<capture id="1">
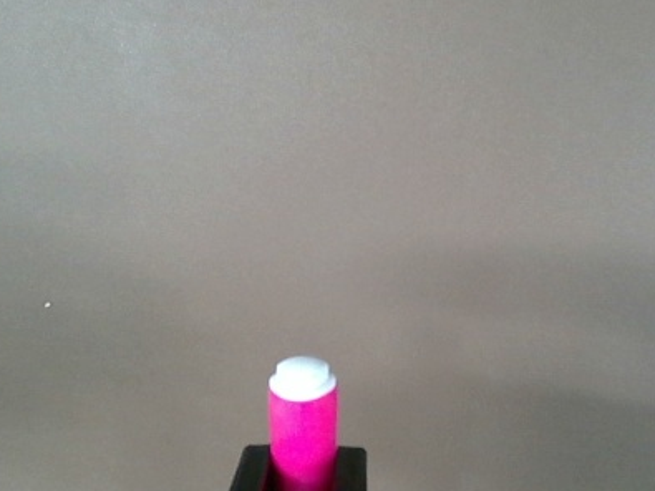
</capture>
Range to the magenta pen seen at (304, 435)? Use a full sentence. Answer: Along the camera's viewing axis, the magenta pen seen at (304, 435) is 13.9 cm out.
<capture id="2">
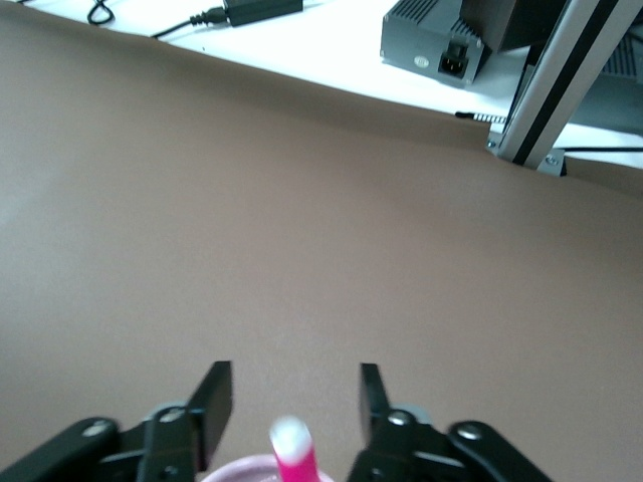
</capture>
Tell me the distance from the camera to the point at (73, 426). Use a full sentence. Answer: The distance between the lens and the point at (73, 426) is 10.9 cm.
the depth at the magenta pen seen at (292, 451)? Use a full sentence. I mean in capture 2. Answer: Measured from the camera, the magenta pen seen at (292, 451) is 17.6 cm away.
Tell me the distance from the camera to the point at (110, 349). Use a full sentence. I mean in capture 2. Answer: The camera sees the point at (110, 349) at a depth of 30.3 cm.
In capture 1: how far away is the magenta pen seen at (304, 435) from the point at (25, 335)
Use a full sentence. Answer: From the point at (25, 335) to the magenta pen seen at (304, 435) it is 25.0 cm.
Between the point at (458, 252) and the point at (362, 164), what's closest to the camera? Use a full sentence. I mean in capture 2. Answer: The point at (458, 252) and the point at (362, 164) differ in depth, and the closer of them is the point at (458, 252).
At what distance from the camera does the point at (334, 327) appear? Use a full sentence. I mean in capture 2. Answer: Measured from the camera, the point at (334, 327) is 30.7 cm away.
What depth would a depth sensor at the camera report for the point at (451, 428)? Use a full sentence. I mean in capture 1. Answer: As far as I can tell, the point at (451, 428) is 31.7 cm from the camera.
